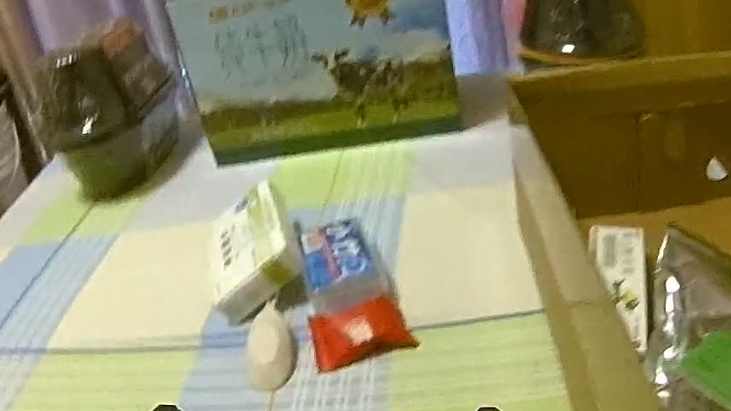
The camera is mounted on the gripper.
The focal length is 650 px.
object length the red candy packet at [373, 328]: 6.1 cm.
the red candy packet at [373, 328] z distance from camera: 41.3 cm.
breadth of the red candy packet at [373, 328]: 3.4 cm.
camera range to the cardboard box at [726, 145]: 42.5 cm.
